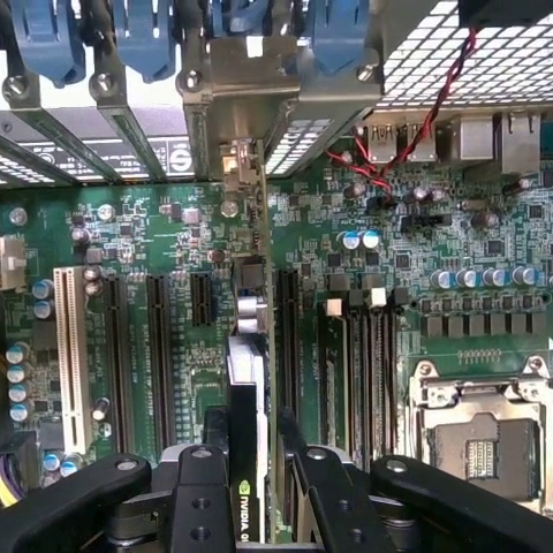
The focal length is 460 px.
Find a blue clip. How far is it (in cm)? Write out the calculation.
Location: (44, 35)
Edge pixels: (20, 48), (78, 32)
Size in pixels = sqrt((78 - 20)^2 + (48 - 32)^2) = 60 px
Actual size: about 1.2 cm
Distance = focal length * actual size / size in pixels = 460 * 1.2 / 60 = 9.2 cm
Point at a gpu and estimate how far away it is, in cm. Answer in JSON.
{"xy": [245, 399], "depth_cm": 13.7}
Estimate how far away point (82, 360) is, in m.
0.209
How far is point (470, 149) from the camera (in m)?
0.189
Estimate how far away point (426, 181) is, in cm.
21.5
